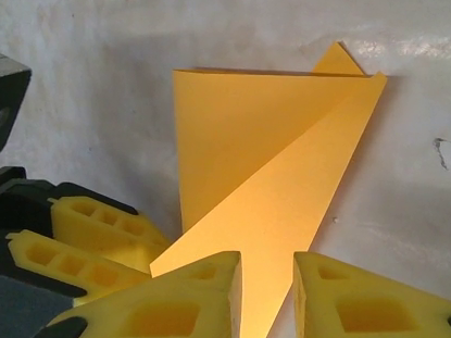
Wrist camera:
**Question:** how far ahead of the gripper tips is the creased paper plane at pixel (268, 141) along its axis
**Answer:** 5.2 cm

**Question:** Where does the creased paper plane lie vertically with respect to the gripper's line of approach, according to the wrist camera?
**Answer:** 0.3 cm up

